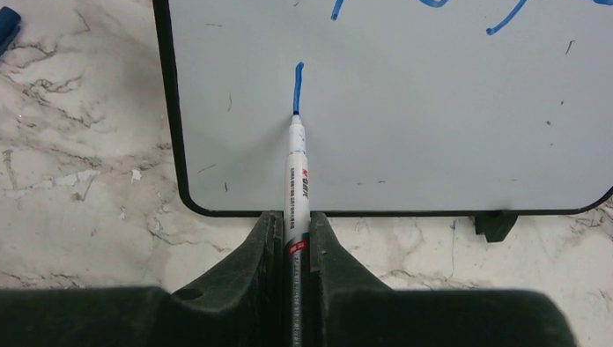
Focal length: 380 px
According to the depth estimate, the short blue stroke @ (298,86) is 18.0 centimeters from the camera.
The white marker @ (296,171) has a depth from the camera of 15.7 centimeters.
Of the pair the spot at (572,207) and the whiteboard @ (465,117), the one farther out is the spot at (572,207).
